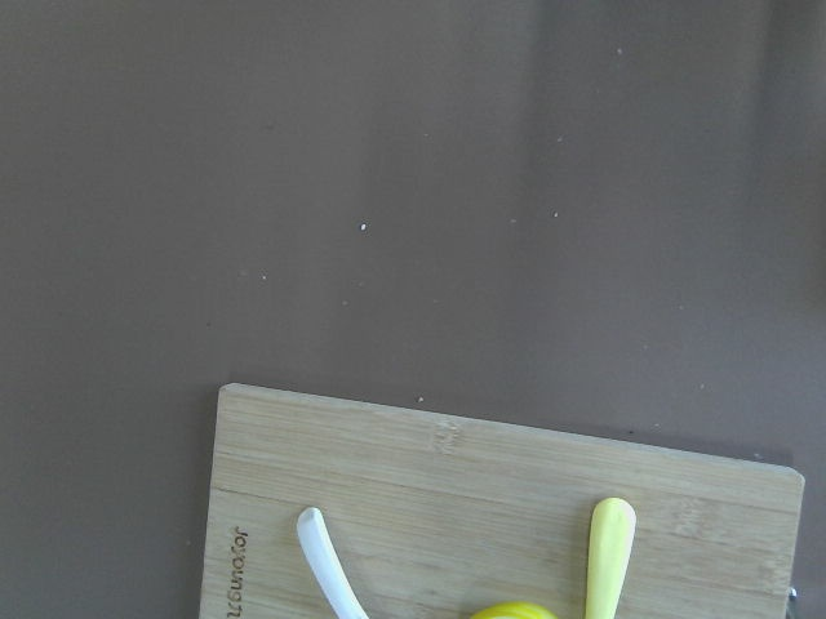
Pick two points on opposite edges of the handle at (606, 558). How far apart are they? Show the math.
Physical size ≈ 2.0 cm
Edge pixels: (589, 556), (628, 561)
Size in the image = sqrt((628 - 589)^2 + (561 - 556)^2) = 39 px
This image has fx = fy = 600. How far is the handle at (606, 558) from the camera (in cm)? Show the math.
Distance = focal length * physical size / size in the image = 600 * 2.0 / 39 = 30.8 cm
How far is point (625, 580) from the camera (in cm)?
32.1
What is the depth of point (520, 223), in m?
0.342
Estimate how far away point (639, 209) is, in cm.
32.9
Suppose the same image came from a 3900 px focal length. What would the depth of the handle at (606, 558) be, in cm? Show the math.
Distance = focal length * physical size / size in the image = 3900 * 2.0 / 39 = 200.0 cm
